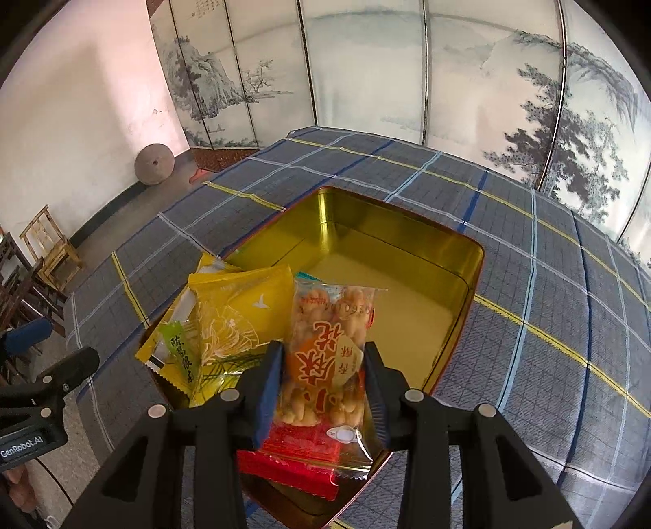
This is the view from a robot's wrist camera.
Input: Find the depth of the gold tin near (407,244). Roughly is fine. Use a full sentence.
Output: The gold tin near (407,244) appears at a camera distance of 0.23 m.
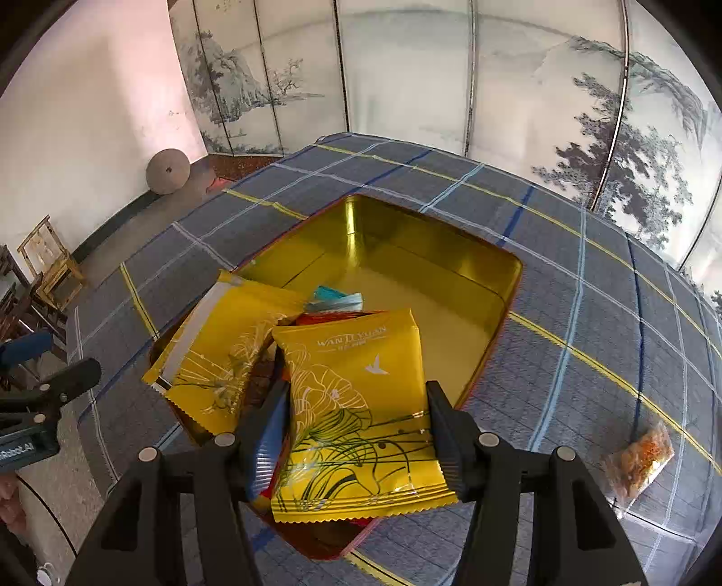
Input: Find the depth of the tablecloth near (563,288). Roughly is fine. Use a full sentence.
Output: The tablecloth near (563,288) appears at a camera distance of 0.23 m.
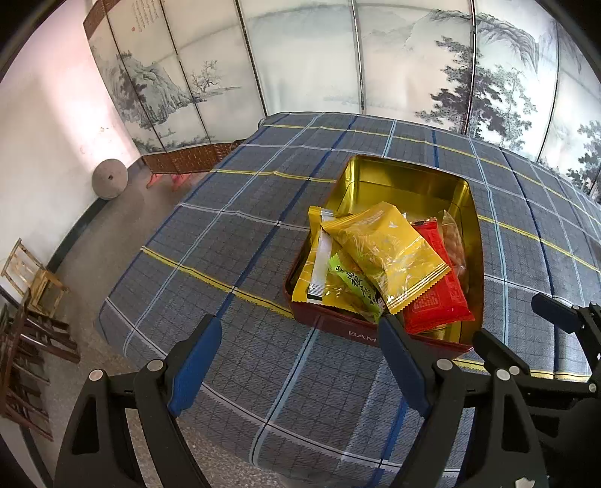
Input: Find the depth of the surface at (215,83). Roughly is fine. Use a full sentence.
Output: The surface at (215,83) appears at a camera distance of 0.95 m.
